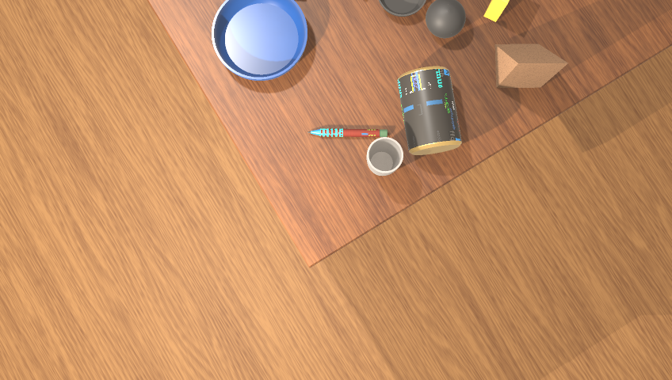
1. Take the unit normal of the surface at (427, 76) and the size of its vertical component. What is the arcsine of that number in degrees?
approximately 89°
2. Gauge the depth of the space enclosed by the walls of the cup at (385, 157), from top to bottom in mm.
approximately 73 mm
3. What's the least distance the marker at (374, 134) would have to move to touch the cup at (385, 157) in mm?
approximately 18 mm
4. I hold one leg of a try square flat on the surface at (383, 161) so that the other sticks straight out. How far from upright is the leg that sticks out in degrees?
approximately 0°
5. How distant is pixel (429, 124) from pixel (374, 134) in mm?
approximately 95 mm
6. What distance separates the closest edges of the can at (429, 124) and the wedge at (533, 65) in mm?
approximately 71 mm
